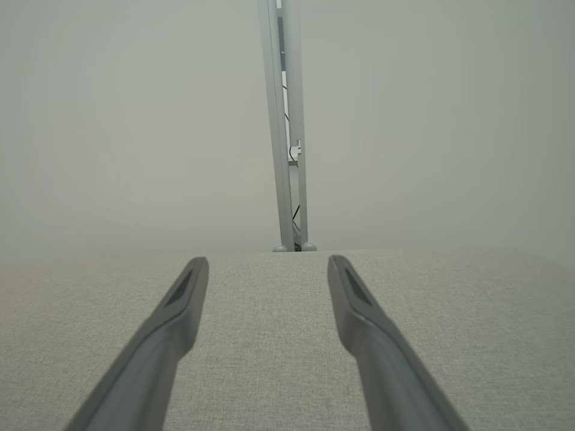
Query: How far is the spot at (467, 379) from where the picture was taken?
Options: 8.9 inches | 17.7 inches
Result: 8.9 inches
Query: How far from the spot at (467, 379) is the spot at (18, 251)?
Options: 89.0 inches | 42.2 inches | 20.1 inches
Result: 42.2 inches
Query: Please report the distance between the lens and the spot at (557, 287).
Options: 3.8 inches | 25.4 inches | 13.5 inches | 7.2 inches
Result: 13.5 inches
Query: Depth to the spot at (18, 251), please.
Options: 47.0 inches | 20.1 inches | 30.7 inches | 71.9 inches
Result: 30.7 inches
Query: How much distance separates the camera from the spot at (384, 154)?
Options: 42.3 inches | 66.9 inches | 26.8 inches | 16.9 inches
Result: 26.8 inches
